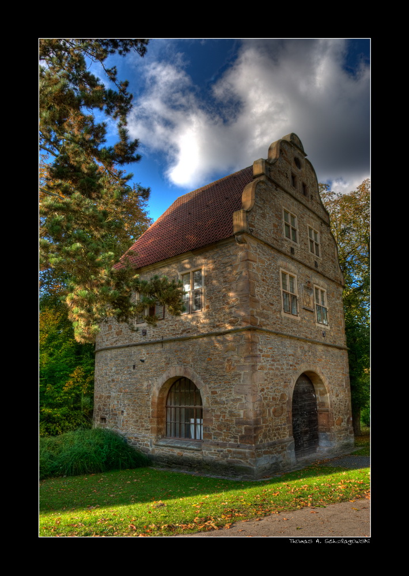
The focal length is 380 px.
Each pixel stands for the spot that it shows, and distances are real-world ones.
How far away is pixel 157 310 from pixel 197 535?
9.05 meters

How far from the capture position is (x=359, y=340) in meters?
19.7

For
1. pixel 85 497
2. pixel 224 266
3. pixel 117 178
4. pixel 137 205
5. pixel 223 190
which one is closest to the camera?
pixel 85 497

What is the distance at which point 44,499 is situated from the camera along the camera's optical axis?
816 centimetres

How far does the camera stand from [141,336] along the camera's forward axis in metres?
14.4

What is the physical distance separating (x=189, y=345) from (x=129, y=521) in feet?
21.2

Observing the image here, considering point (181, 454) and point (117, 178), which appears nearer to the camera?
point (117, 178)

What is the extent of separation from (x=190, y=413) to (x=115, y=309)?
541 centimetres

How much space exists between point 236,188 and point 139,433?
997cm

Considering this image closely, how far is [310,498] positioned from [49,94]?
9.90 meters

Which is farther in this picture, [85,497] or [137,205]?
[137,205]

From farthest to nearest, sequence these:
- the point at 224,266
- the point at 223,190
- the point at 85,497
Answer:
1. the point at 223,190
2. the point at 224,266
3. the point at 85,497

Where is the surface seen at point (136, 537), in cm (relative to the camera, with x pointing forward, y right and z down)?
(540, -97, 355)

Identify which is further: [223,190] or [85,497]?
[223,190]

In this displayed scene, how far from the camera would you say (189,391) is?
1277 centimetres

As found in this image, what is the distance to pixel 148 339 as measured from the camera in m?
14.1

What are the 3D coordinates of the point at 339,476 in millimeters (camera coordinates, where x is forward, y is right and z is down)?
(10312, 3677, 5119)

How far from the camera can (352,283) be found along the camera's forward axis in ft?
70.0

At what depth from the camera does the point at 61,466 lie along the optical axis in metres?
11.2

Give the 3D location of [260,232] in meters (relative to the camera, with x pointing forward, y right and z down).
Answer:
(12.19, 1.81, -1.77)

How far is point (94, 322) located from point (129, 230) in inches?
465

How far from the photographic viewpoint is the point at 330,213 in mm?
22703

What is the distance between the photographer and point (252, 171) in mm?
14984
